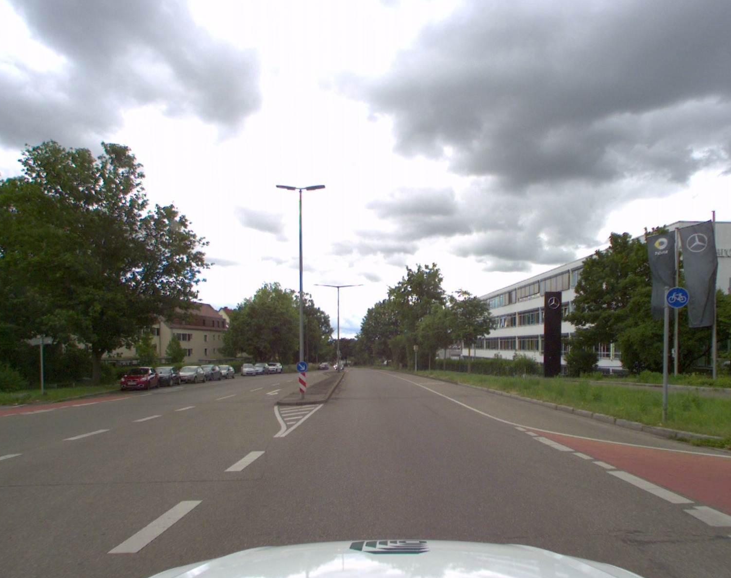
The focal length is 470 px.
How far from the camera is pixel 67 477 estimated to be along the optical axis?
6607 mm

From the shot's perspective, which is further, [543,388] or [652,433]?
[543,388]

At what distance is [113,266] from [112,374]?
1640cm

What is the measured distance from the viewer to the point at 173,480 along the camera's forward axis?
6.18 metres

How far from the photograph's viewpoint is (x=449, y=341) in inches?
1589

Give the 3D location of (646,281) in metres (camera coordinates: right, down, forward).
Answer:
(17.73, -0.38, 29.45)

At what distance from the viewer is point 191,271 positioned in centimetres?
3336

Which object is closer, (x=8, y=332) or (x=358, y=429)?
(x=358, y=429)

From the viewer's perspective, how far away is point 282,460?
720 cm

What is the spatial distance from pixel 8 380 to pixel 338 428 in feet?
70.3

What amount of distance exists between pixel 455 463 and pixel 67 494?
5176 mm

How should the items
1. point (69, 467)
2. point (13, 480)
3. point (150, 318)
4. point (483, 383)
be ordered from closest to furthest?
1. point (13, 480)
2. point (69, 467)
3. point (483, 383)
4. point (150, 318)

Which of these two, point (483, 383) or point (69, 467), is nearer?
point (69, 467)

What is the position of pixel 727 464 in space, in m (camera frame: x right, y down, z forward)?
(5.18, 2.45, 6.24)

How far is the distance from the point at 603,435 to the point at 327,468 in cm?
585

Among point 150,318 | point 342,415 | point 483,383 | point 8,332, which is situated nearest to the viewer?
point 342,415

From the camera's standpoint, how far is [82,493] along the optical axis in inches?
224

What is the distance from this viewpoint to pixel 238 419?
13.0m

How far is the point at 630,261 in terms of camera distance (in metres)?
30.9

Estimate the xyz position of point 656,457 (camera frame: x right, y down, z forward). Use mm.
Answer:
(4513, 2563, 6822)

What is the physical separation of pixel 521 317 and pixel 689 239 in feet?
171

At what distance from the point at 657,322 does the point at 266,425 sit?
78.1 ft

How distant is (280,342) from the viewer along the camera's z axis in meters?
76.1
